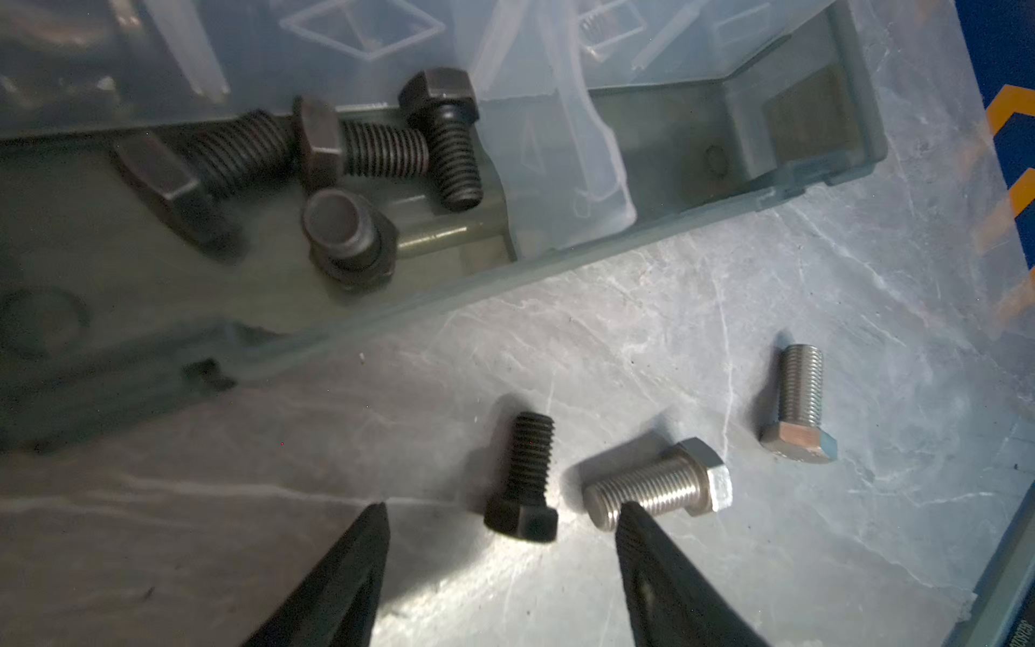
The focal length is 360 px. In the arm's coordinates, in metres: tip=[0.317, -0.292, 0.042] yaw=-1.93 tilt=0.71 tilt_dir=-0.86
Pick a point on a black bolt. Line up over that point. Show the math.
Black bolt: pixel (523, 475)
Spot straight below the gripper: (482, 508)
Error right in the image ≈ 0.013 m
Error up in the image ≈ 0.007 m
Image right, in the arm's axes = (cos(yaw), sin(yaw)) = (cos(-1.93), sin(-1.93)) = (-0.352, -0.936)
Image up, in the arm's axes = (-sin(yaw), cos(yaw)) = (0.936, -0.352)
Move = error right · image right + error up · image up = 0.013 · (-0.352, -0.936) + 0.007 · (0.936, -0.352) = (0.002, -0.015) m
Target = tip + move = (0.317, -0.292) + (0.002, -0.015) = (0.319, -0.307) m
Distance to move = √(0.002² + (-0.015)²) = 0.015 m
Lined up already (within 0.02 m)? 0.015 < 0.02, so yes
